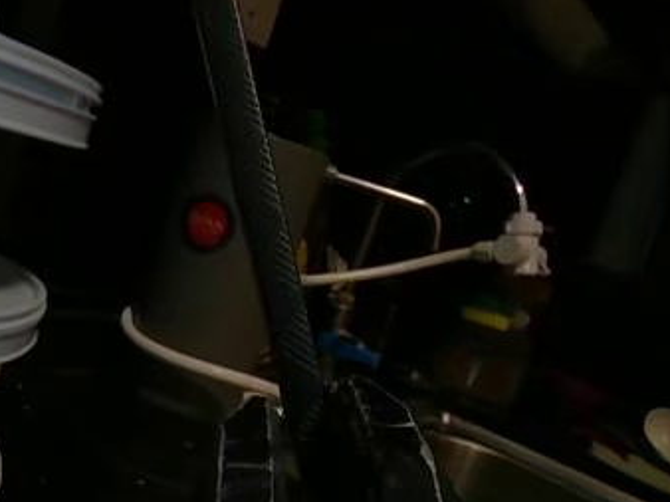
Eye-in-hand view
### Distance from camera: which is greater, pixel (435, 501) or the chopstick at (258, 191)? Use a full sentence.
Of pixel (435, 501) and the chopstick at (258, 191), the one sitting further away is the chopstick at (258, 191).

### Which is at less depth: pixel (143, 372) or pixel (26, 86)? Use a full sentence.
When pixel (143, 372) and pixel (26, 86) are compared by distance to the camera, the closer is pixel (26, 86).

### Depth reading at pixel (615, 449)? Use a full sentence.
Along the camera's viewing axis, pixel (615, 449) is 110.6 cm out.

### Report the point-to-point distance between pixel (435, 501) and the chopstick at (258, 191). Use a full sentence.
The distance from pixel (435, 501) to the chopstick at (258, 191) is 4.5 cm.

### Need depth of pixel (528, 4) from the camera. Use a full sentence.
Pixel (528, 4) is at a depth of 112.1 cm.

